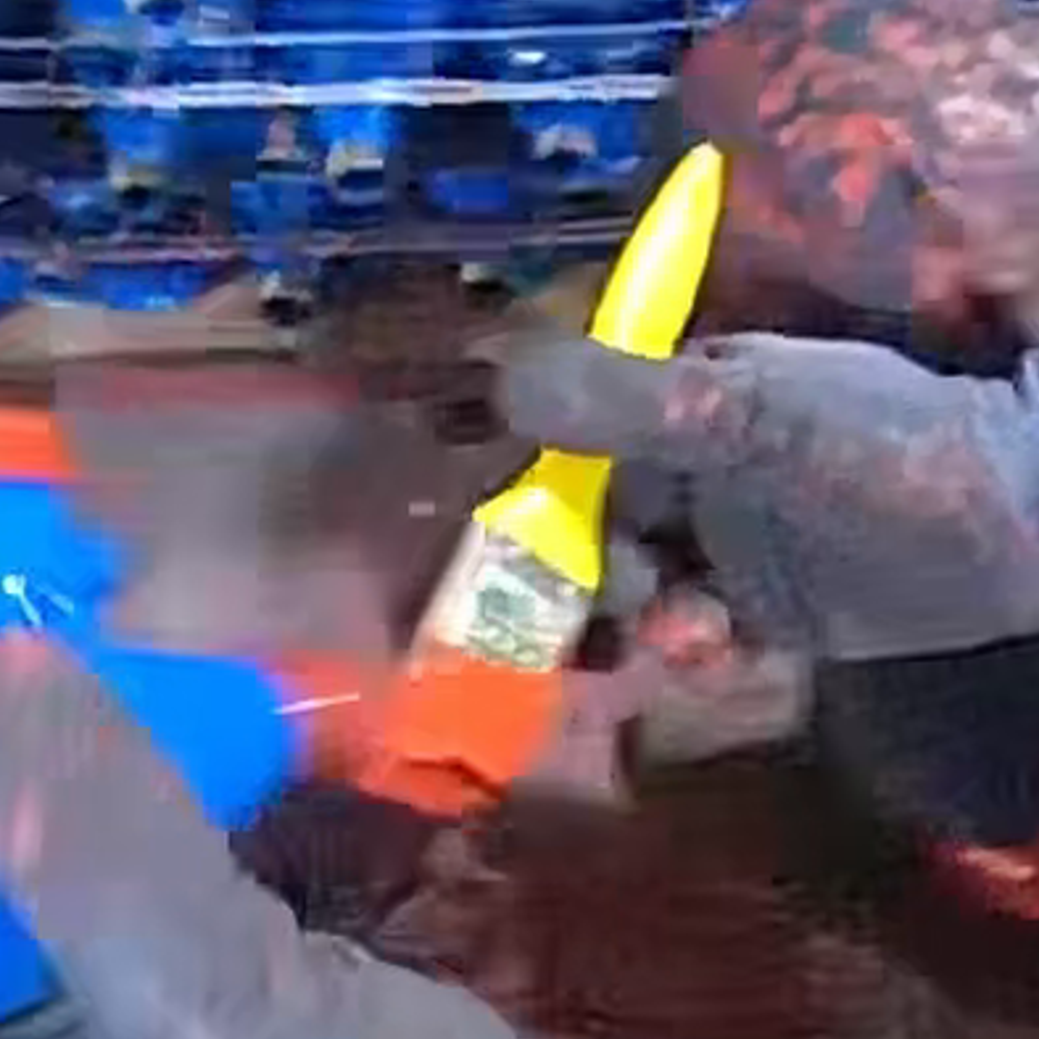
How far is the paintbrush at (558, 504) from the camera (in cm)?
45.8
